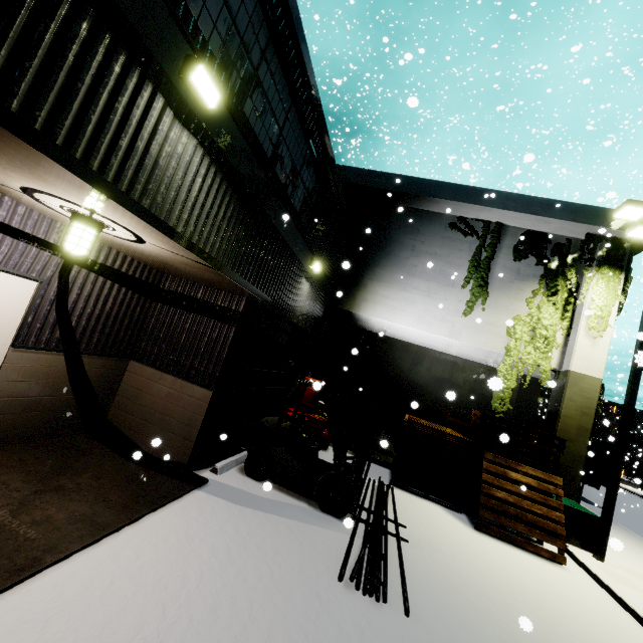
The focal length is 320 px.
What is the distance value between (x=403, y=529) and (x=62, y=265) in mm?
7767

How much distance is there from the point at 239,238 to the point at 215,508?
14.5ft

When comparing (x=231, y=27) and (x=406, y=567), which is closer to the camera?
(x=231, y=27)

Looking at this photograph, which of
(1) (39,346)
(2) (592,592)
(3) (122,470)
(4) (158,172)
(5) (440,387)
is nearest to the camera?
(4) (158,172)

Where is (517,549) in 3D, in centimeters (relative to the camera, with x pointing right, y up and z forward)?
(465, -538, 761)

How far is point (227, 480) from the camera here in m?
6.18

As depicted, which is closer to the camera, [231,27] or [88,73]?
[88,73]

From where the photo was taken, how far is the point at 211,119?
4.14m

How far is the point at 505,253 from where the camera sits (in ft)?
40.8

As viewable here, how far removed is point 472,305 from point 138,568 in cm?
1213

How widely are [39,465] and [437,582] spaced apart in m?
6.24

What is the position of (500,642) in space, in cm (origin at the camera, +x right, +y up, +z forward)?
(234, -418, 419)

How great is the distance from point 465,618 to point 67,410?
6.99 m

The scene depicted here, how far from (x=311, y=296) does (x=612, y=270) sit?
1036cm

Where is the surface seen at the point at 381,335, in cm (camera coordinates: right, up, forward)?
(141, -32, 761)

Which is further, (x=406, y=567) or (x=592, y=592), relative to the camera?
(x=592, y=592)

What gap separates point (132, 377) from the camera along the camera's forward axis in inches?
256

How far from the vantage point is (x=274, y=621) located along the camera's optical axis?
336 cm

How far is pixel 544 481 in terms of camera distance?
8.55 meters

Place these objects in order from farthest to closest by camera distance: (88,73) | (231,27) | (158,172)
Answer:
(231,27), (158,172), (88,73)

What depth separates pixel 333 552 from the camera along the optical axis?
4957 mm

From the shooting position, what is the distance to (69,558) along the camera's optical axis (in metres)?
3.31

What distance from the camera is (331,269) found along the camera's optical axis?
11523 mm
